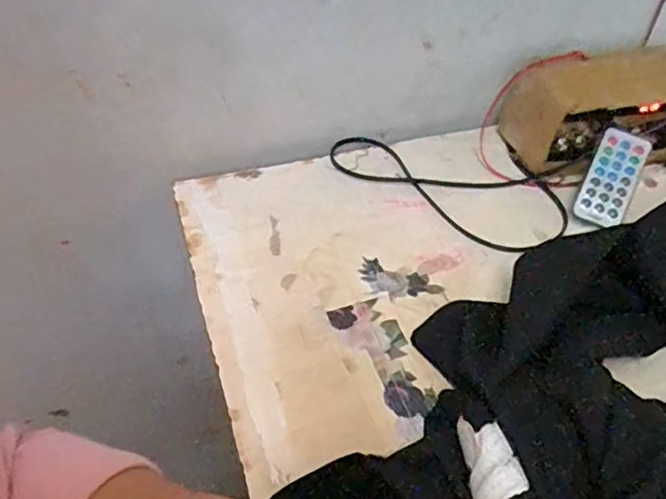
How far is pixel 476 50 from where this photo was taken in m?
0.53

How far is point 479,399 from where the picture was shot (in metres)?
0.36

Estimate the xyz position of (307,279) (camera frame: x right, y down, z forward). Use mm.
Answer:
(-19, 23, 452)

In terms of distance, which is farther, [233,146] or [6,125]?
[233,146]

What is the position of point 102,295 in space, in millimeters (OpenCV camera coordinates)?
(-228, 45, 598)

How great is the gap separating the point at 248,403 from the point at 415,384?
0.11 meters

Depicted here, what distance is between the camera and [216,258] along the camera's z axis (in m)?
0.46

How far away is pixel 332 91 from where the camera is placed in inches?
20.12

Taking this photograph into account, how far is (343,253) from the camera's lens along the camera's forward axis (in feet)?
1.54

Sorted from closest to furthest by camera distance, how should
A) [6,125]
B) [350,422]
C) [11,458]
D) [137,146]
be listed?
[11,458], [350,422], [6,125], [137,146]

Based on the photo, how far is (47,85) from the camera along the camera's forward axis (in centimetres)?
42.3

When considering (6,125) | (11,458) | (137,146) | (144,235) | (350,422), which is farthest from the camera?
(144,235)

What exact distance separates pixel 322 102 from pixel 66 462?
33.9 cm

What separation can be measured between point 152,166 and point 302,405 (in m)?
0.25

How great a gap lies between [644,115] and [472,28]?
171 millimetres

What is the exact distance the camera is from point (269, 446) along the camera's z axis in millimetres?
366

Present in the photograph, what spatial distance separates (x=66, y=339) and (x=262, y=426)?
0.34m

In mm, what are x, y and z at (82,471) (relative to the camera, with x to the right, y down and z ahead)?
(-122, 108, 294)

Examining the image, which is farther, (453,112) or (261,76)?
(453,112)

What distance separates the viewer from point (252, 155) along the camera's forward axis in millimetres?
522

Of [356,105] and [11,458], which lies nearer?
[11,458]

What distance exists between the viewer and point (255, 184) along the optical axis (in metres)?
0.51

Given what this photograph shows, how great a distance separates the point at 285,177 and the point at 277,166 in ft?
0.05
